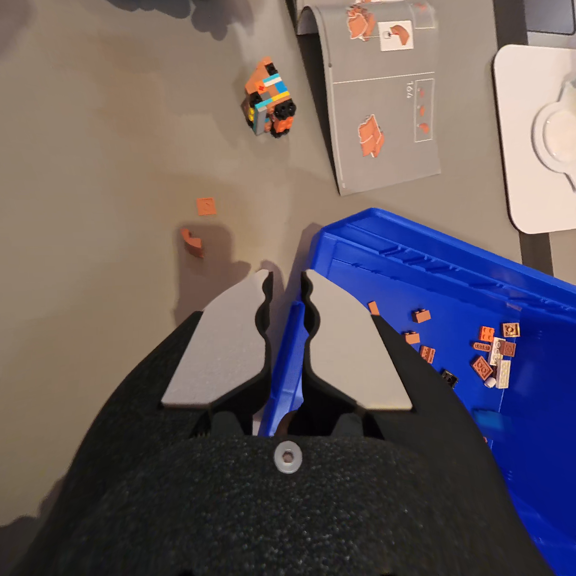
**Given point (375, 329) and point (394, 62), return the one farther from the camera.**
point (394, 62)

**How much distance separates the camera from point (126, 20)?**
about 8.3 inches

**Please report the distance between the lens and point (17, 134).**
about 7.7 inches

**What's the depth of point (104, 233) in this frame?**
about 8.2 inches

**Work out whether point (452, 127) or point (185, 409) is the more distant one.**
point (452, 127)

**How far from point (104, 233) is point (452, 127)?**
about 14.9 inches

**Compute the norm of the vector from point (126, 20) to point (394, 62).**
about 9.6 inches

